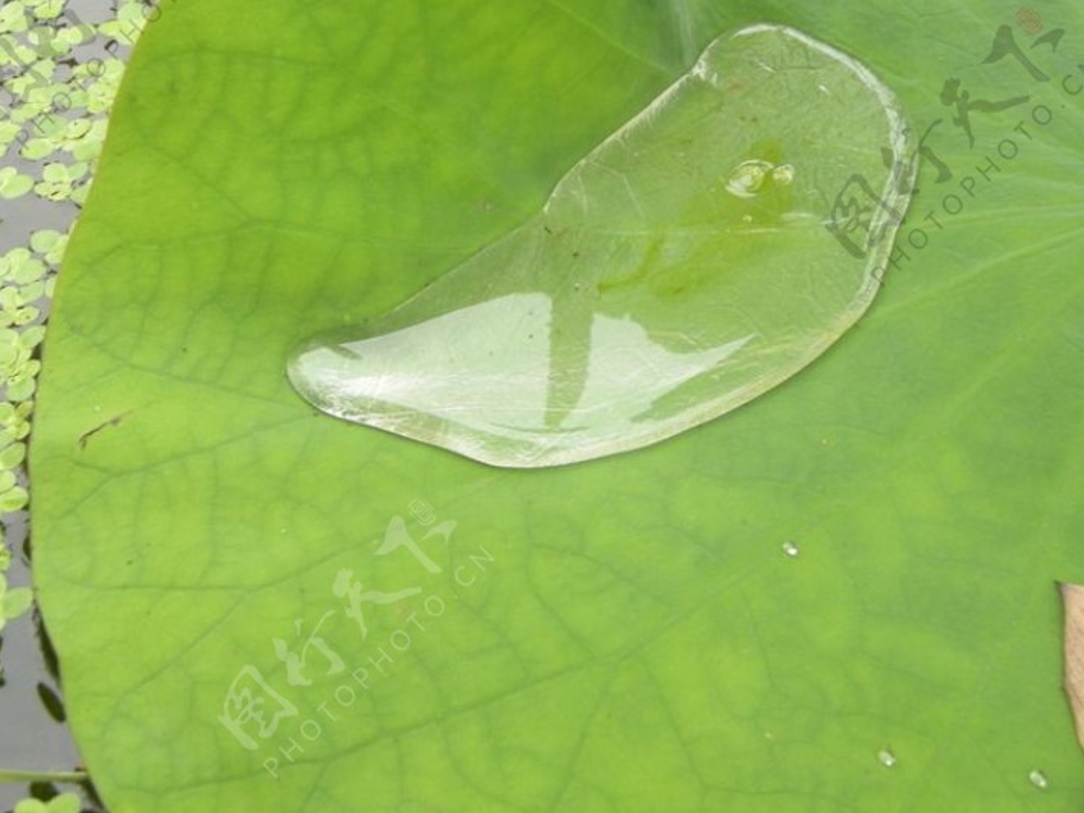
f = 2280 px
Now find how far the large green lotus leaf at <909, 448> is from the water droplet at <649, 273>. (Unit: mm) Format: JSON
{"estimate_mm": 62}
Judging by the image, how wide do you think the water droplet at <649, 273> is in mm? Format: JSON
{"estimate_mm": 57}
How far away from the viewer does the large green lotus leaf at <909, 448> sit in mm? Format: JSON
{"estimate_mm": 439}
